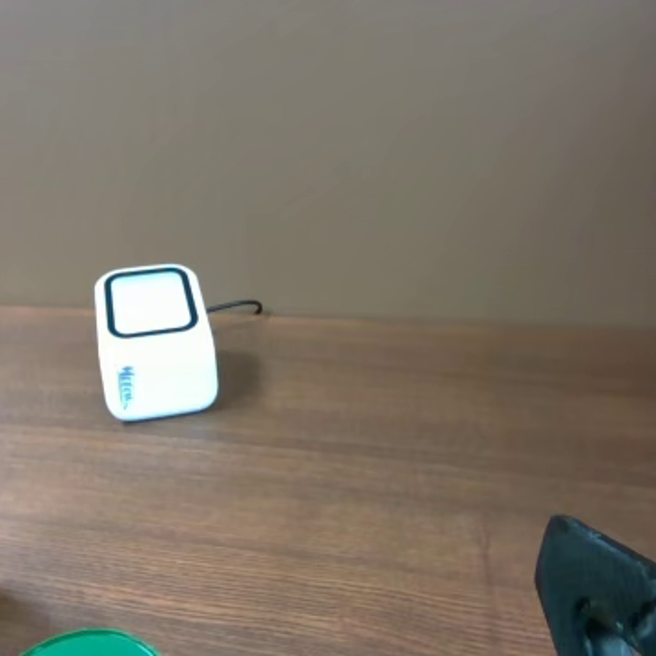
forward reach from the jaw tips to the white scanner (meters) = 0.351
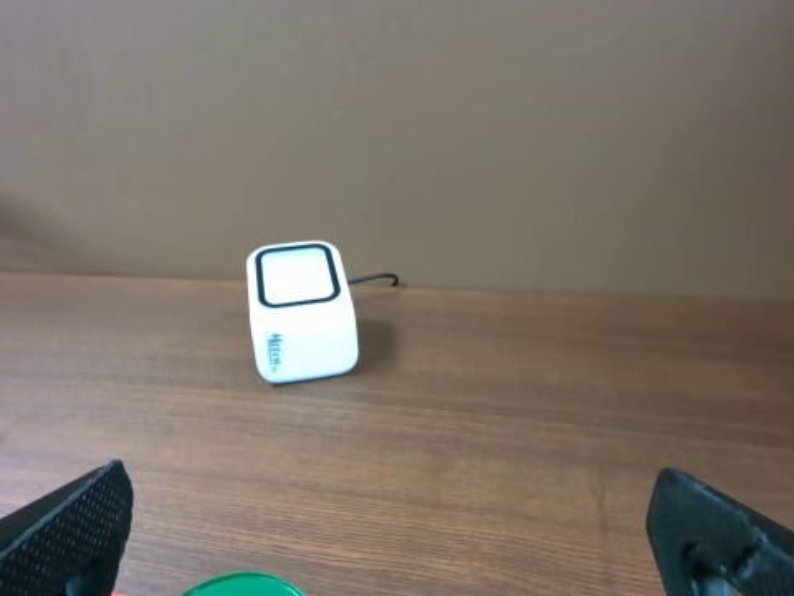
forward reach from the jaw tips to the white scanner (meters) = 0.350
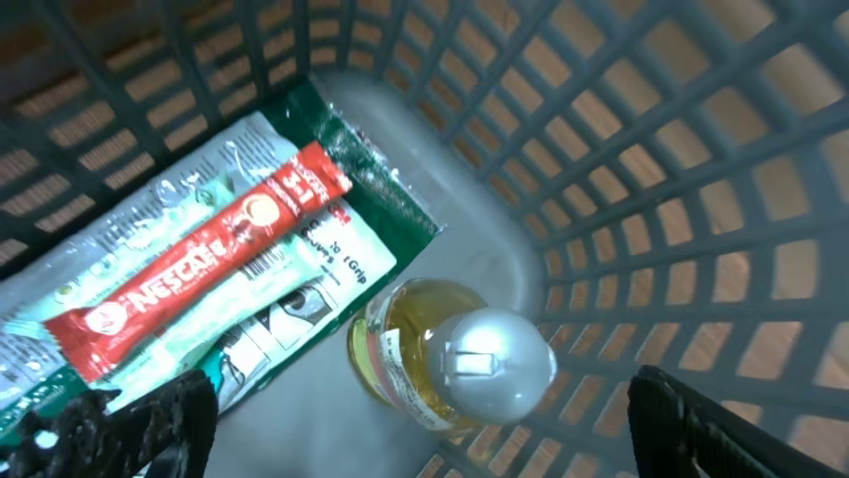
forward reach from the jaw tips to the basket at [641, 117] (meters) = 0.122
